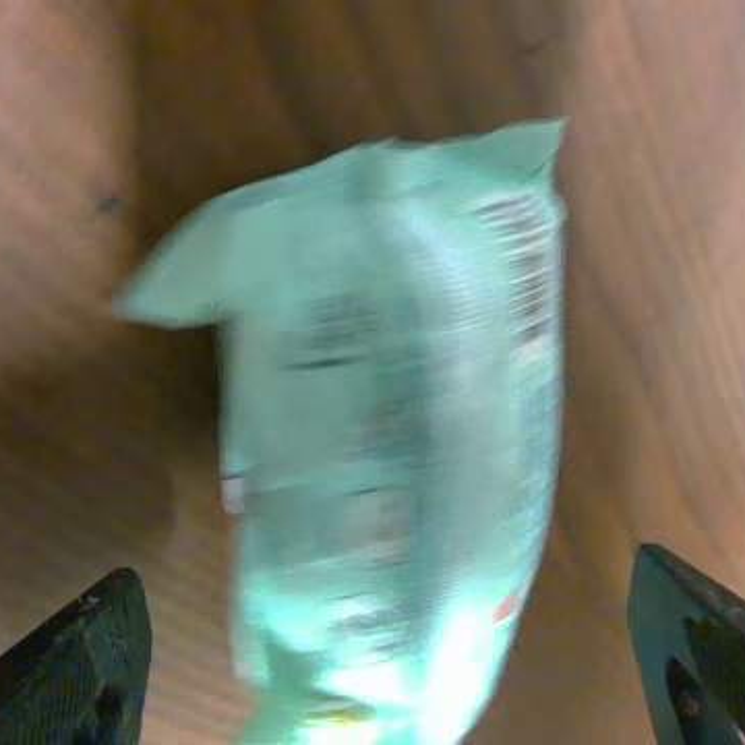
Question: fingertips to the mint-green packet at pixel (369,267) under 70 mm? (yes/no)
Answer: Yes

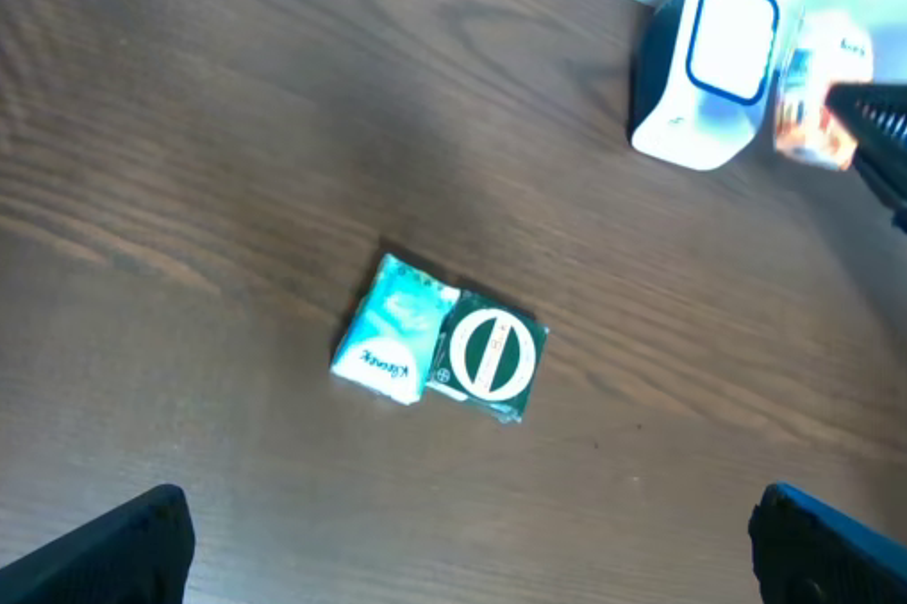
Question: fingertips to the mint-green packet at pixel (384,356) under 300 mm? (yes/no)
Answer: Yes

